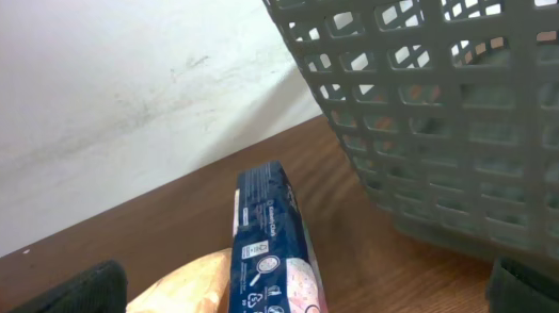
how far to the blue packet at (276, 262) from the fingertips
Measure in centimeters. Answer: About 17.5 cm from the blue packet at (276, 262).
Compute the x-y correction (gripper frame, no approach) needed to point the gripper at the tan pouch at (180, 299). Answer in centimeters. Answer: The sideways and vertical offset from the gripper's axis to the tan pouch at (180, 299) is 12.8 cm to the left and 18.5 cm down.
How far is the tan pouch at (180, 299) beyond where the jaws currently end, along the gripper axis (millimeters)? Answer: The tan pouch at (180, 299): 154 mm.
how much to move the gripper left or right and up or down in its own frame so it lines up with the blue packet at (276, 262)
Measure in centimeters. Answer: Shift 3.3 cm to the left and 11.4 cm down.
